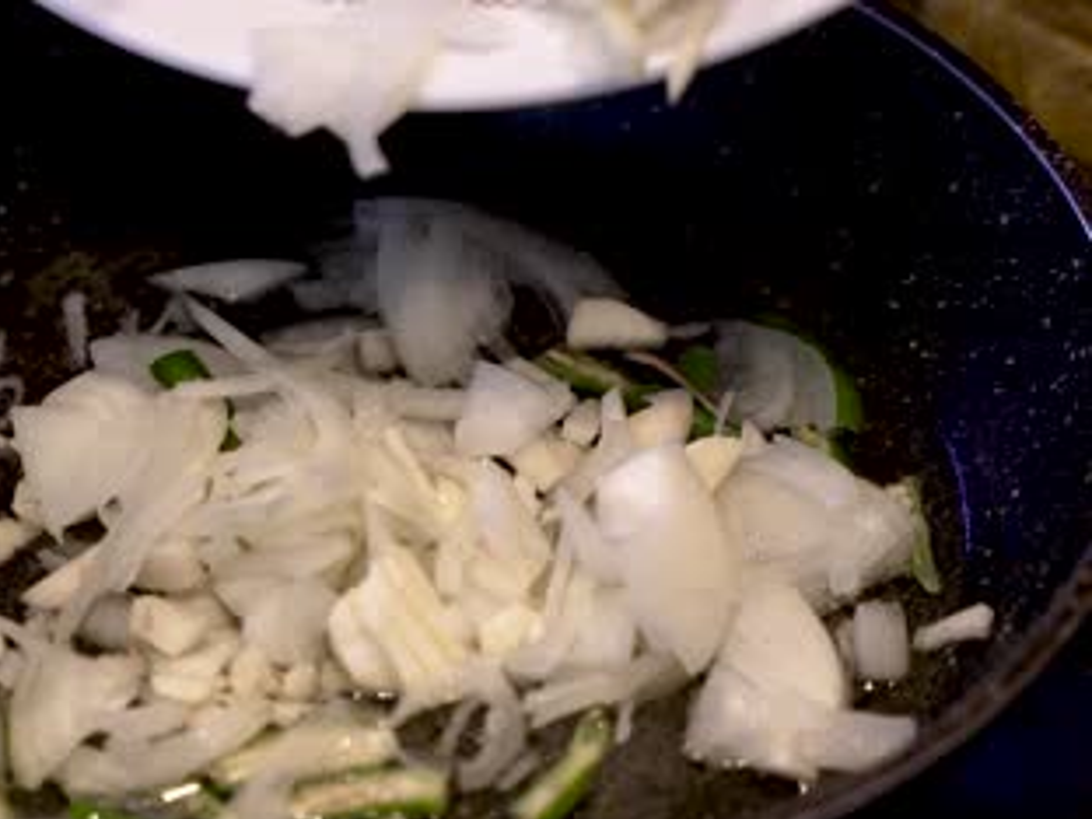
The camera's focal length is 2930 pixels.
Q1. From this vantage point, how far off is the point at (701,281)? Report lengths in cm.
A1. 60.1 centimetres

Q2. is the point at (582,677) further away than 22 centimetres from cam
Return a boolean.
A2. true

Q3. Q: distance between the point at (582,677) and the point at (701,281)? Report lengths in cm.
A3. 11.3 centimetres

